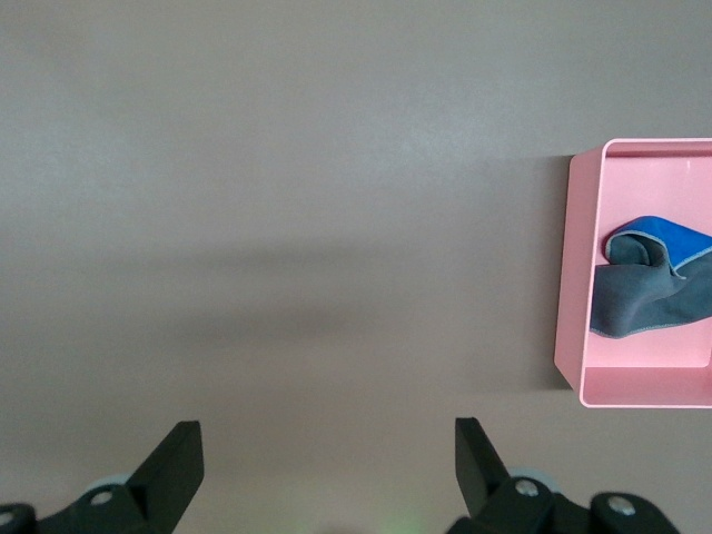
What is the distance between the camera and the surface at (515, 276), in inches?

approx. 23.7 in

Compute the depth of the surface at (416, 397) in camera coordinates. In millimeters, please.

approx. 642 mm

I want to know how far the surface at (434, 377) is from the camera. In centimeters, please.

approx. 63.5 cm

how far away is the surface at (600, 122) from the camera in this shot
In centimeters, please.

approx. 56.1 cm

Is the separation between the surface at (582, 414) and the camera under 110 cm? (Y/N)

Y

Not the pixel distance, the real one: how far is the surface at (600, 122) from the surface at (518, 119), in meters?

approx. 0.107 m

